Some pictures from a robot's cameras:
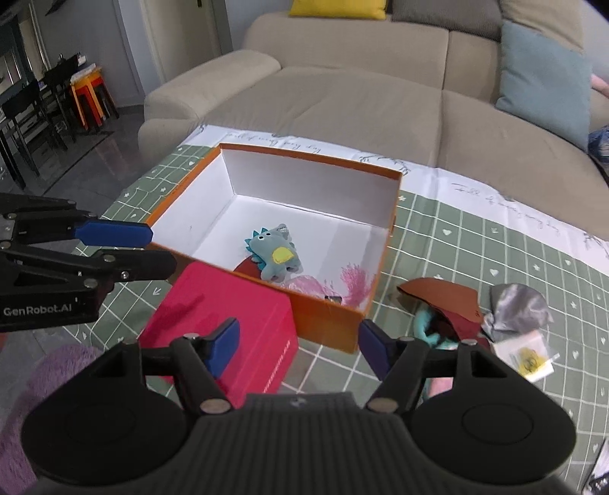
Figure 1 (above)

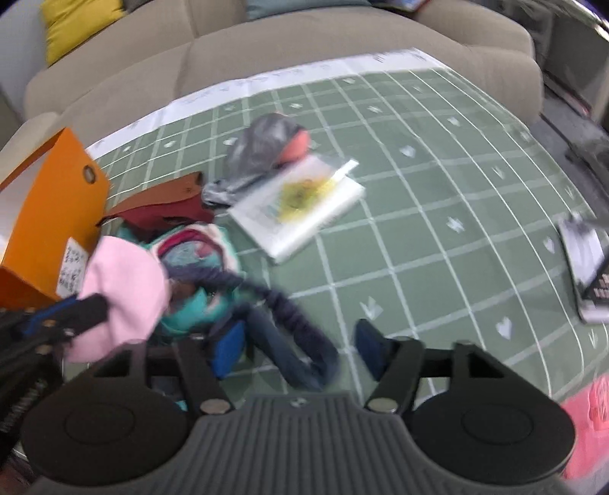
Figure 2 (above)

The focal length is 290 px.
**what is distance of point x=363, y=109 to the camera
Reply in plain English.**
Its depth is about 31.3 centimeters.

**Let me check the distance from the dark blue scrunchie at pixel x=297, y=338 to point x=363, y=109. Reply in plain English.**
~28.3 centimeters

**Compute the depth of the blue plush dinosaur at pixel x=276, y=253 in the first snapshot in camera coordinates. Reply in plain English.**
The camera is 36.8 centimeters from the blue plush dinosaur at pixel x=276, y=253 in the first snapshot.

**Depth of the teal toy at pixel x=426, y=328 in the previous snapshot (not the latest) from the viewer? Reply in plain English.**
Approximately 30.6 centimeters.

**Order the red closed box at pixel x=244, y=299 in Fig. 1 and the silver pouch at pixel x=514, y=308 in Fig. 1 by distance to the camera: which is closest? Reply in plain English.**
The red closed box is closer.

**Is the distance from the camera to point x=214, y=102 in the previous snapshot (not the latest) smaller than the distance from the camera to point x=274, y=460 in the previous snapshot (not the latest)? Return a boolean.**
false

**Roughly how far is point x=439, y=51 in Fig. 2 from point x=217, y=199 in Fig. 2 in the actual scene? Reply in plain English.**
Estimated: 60.4 centimeters.

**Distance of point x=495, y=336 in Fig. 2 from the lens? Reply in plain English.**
Close to 16.1 centimeters.

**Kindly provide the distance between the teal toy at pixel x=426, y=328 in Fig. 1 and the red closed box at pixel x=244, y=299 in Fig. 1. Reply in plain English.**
About 21.3 centimeters.

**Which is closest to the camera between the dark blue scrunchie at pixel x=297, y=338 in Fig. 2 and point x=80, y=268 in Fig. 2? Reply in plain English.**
The dark blue scrunchie at pixel x=297, y=338 in Fig. 2 is closest.

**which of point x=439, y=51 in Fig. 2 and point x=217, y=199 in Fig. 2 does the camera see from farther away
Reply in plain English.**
Point x=439, y=51 in Fig. 2 sits farther back.

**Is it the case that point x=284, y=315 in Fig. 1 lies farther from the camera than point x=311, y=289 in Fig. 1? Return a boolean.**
false

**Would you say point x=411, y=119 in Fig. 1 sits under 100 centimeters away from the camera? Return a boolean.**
true

